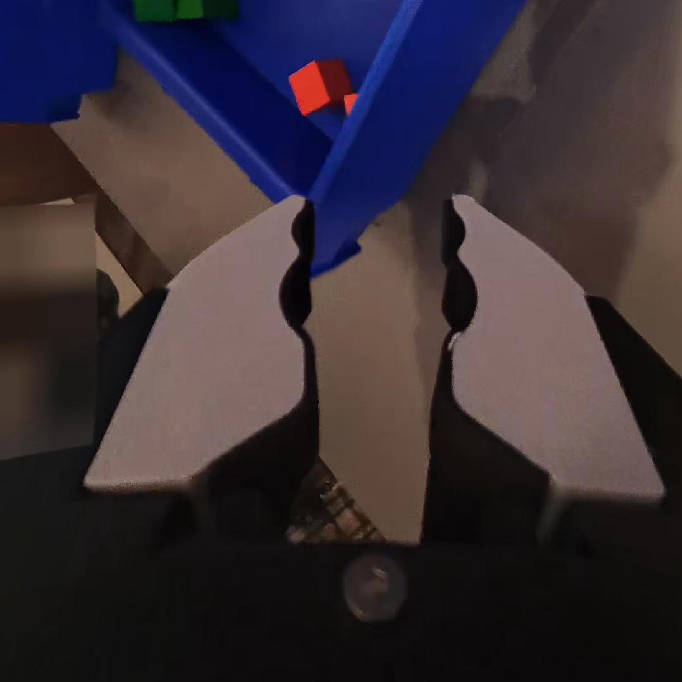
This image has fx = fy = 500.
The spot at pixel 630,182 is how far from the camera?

17.7 cm

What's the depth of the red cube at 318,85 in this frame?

22.1 cm

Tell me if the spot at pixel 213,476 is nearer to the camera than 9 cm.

yes

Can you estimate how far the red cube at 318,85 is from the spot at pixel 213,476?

20.6 cm

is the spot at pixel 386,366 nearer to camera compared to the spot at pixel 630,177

no

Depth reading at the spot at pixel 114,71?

35.8 cm

